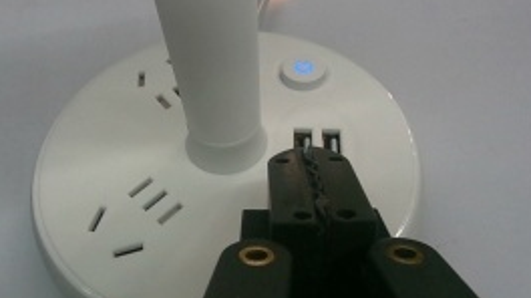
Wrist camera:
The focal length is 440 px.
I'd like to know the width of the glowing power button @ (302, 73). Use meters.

0.016 meters

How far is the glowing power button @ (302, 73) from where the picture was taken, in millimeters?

148 millimeters

